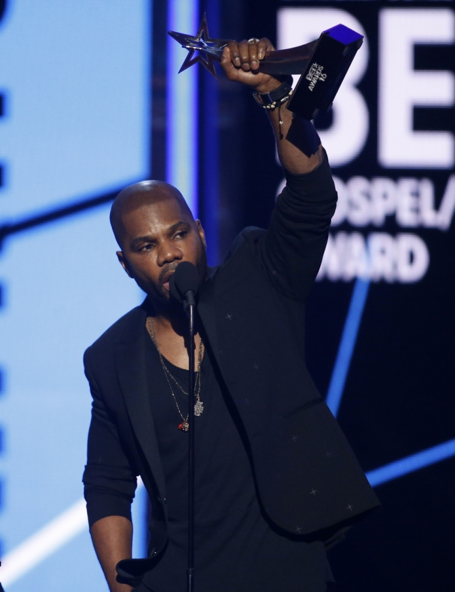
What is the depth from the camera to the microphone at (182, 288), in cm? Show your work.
Edge pixels: (193, 264), (184, 308)
Real span parallel to the image plane ~ 8.8 cm
Span in the image = sqrt((193 - 184)**2 + (308 - 264)**2) = 45 px
Focal length ~ 7360 px
Depth = focal length * real span / span in the image = 7360 * 8.8 / 45 = 1439.3 cm
